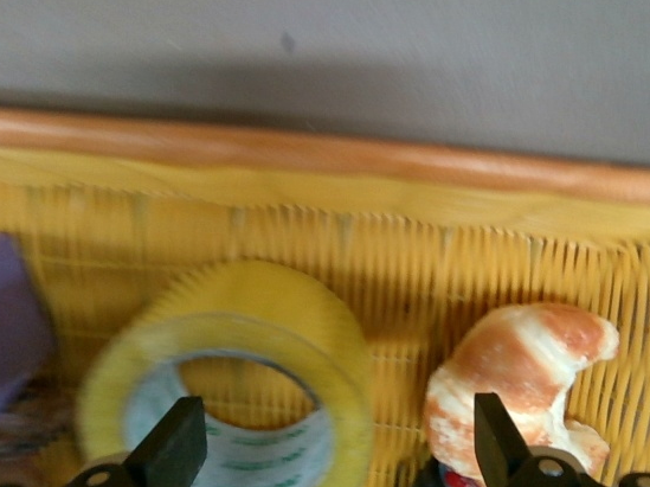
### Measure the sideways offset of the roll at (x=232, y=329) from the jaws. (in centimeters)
3.9 centimeters to the left

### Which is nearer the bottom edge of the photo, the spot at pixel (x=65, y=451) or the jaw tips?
the spot at pixel (x=65, y=451)

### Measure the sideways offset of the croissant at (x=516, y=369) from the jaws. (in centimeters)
6.9 centimeters to the right

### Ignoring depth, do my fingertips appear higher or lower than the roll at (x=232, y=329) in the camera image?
lower

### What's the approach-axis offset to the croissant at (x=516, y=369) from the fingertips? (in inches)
0.7 inches

